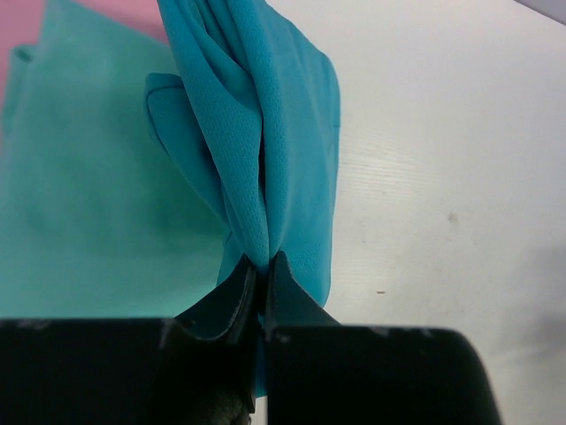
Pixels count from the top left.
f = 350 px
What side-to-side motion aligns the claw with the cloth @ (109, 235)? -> Left 117 mm.
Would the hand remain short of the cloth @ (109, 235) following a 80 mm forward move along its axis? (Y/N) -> N.
